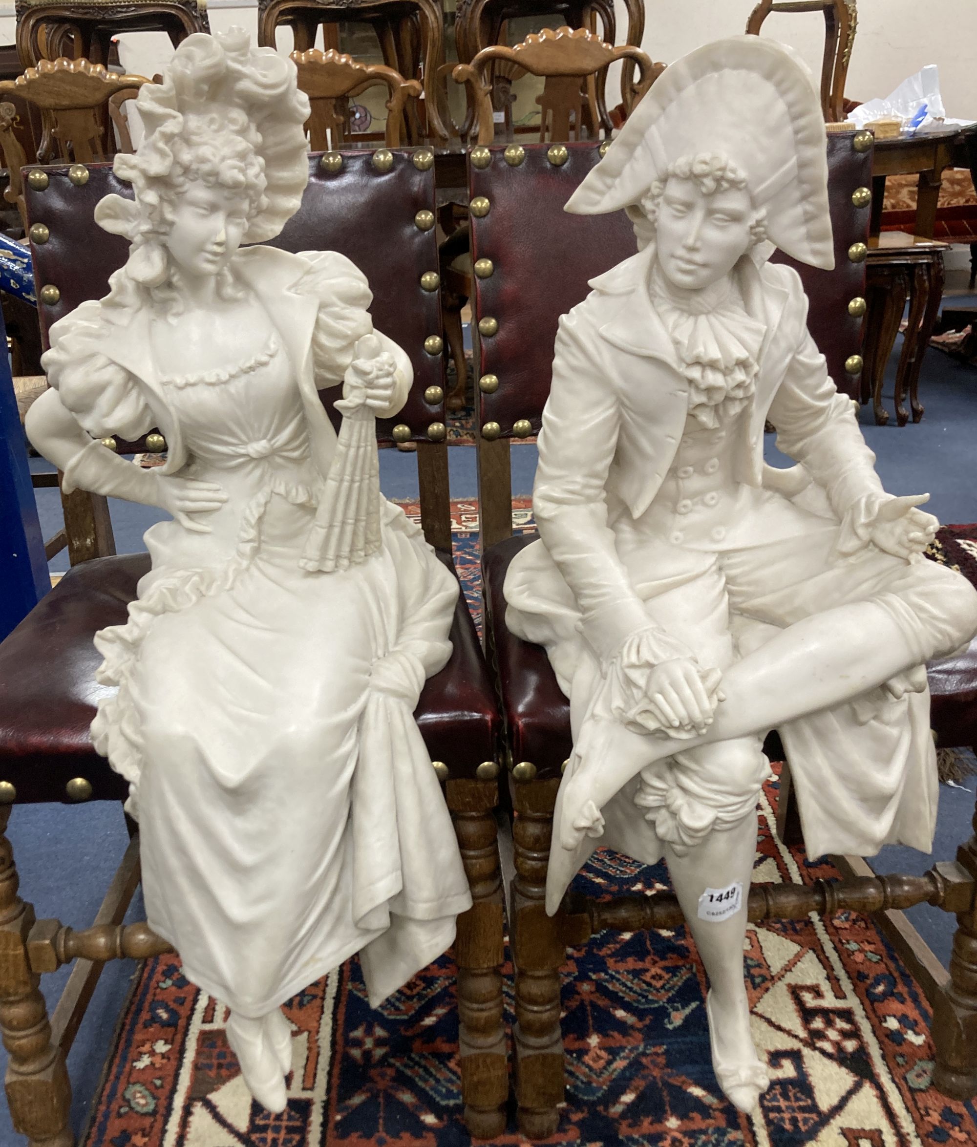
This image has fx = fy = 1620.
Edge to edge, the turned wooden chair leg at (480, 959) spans 0.05 meters.
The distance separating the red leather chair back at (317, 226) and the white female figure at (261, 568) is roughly 0.46 meters.
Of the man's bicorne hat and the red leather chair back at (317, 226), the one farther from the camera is the red leather chair back.
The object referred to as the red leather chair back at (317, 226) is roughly 0.47 meters long.
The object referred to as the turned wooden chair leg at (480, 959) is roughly 0.36 meters long.
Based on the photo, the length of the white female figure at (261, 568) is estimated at 1.00 meters.
